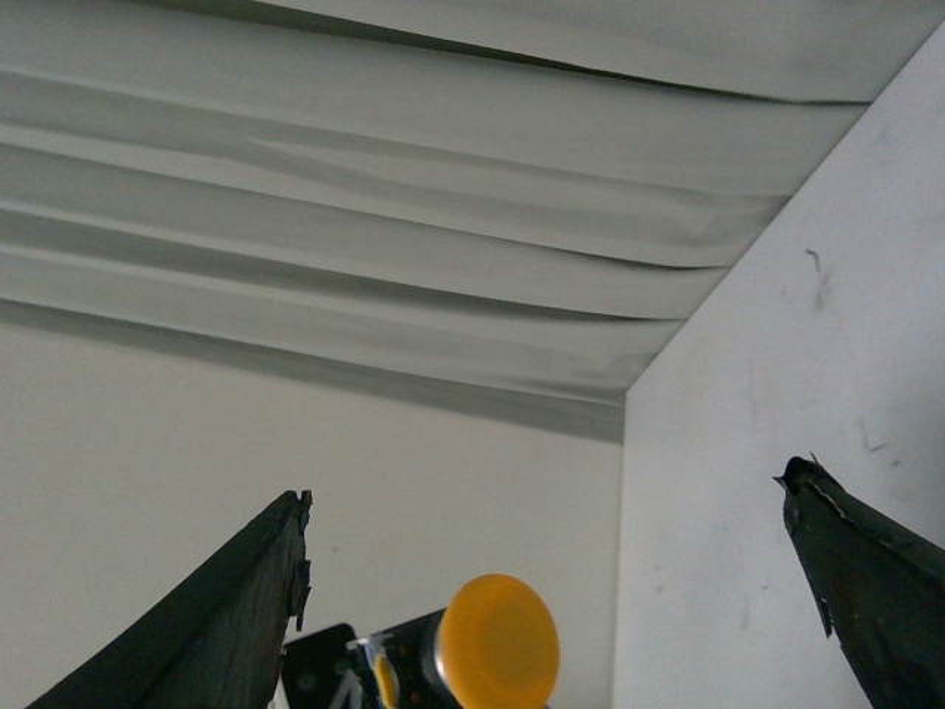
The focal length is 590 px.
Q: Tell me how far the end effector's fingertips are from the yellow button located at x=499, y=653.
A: That's about 3.7 in.
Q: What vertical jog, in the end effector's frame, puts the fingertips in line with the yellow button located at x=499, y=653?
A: Go 3.5 in down.
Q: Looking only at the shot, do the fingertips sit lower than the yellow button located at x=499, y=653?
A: No.
